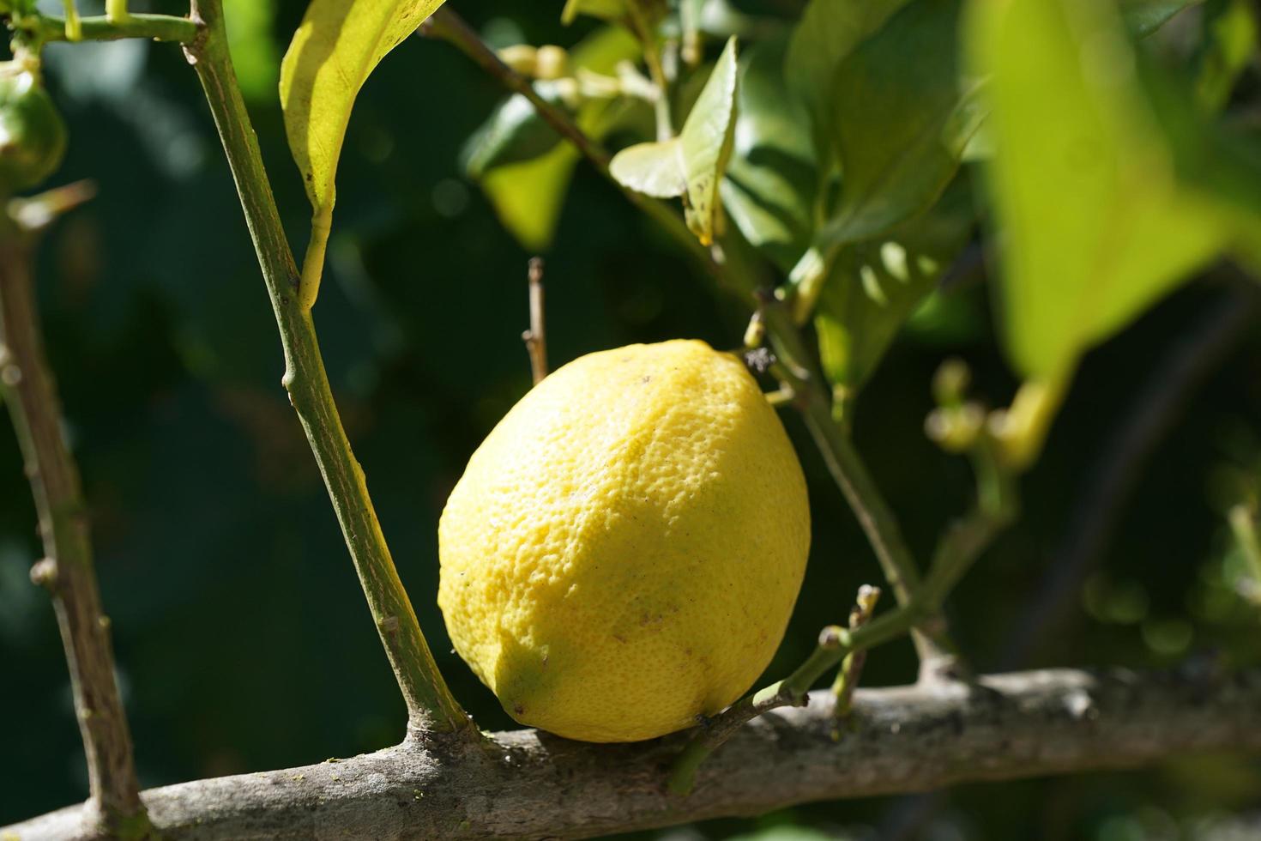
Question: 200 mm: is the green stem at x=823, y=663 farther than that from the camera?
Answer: yep

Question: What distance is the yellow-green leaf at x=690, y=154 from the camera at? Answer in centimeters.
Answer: 34.3 cm

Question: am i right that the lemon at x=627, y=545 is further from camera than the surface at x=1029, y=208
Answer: yep

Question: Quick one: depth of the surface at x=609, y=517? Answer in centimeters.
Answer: 30.7 cm

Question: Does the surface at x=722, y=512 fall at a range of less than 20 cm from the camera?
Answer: nope

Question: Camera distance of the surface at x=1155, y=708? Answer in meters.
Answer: 0.439 m

